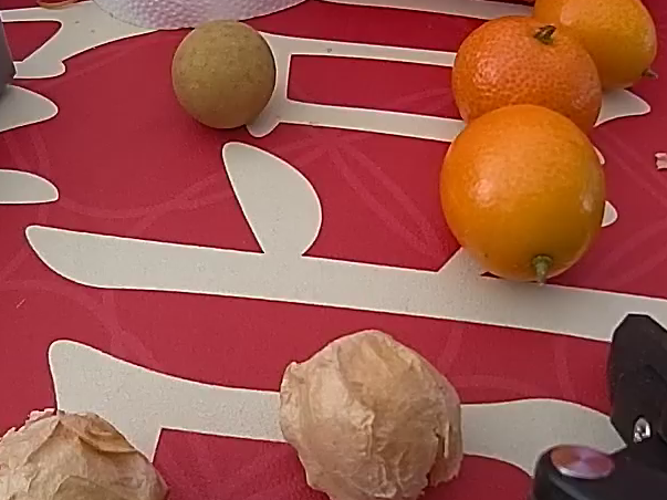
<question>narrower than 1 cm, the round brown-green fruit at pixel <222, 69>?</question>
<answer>No</answer>
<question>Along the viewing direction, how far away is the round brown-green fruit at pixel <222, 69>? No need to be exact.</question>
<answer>15 cm from the camera.</answer>
